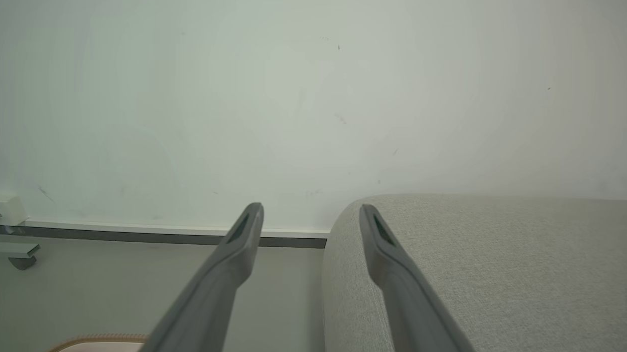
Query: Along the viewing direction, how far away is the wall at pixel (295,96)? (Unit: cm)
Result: 63.3 cm
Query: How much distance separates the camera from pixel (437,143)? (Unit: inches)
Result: 26.8 in
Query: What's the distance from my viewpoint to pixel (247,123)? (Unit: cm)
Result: 66.1 cm
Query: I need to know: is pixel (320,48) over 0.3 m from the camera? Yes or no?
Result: yes
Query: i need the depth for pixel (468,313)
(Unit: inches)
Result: 9.1 in
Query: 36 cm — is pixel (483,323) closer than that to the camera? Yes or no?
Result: yes
